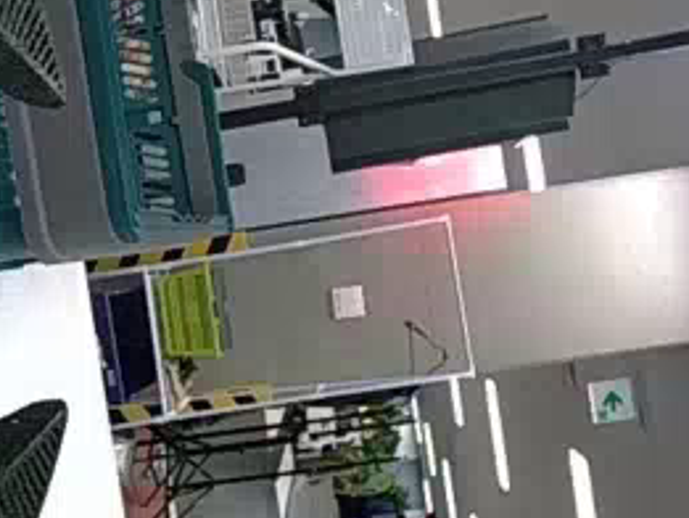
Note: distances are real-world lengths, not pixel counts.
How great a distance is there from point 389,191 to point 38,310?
6.093ft

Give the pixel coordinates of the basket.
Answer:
(46, 107)

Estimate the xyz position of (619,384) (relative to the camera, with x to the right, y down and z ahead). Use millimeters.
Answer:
(1504, 690, 3294)

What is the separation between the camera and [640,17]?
2.881 m

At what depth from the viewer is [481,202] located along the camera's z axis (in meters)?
2.349

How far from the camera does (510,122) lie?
1682 millimetres

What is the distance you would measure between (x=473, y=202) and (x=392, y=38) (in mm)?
916

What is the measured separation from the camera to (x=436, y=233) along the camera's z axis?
234.4 cm

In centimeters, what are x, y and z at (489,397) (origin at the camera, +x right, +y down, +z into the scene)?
(137.2, 132.4, 563.1)

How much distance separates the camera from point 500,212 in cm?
234.8

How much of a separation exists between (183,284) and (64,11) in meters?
1.816

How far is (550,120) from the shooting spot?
1691 mm

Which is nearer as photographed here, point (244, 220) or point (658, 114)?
point (244, 220)

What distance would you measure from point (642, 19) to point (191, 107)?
116.73 inches

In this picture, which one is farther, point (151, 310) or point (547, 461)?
point (547, 461)

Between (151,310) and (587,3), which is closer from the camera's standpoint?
(151,310)

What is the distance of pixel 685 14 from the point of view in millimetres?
2570

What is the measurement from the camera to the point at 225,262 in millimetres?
2346
